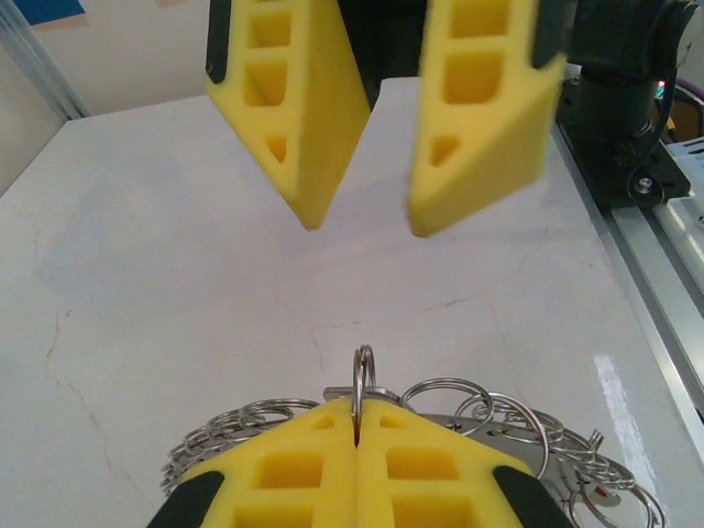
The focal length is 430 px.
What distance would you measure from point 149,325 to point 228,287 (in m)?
0.075

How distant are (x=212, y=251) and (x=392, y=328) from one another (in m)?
0.204

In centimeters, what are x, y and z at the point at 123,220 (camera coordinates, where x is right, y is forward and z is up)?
(-26.1, 49.1, 4.9)

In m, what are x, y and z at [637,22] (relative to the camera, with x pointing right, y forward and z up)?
(0.200, 0.301, 0.169)

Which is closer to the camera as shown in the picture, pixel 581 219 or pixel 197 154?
pixel 581 219

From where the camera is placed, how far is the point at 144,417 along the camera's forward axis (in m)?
0.318

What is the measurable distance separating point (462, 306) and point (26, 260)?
0.474m

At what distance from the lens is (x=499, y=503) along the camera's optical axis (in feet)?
0.185

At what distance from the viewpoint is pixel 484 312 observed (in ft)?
1.050

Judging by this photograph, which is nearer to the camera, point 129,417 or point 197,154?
point 129,417

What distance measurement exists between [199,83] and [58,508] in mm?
641

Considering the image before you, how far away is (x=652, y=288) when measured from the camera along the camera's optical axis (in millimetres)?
305

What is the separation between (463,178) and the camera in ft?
0.271

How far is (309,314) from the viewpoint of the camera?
0.351 metres

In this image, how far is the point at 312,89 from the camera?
9.6 cm

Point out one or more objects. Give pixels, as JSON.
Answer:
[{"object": "small split ring", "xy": [363, 369]}]

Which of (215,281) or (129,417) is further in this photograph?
(215,281)

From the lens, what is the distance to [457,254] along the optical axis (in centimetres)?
36.1
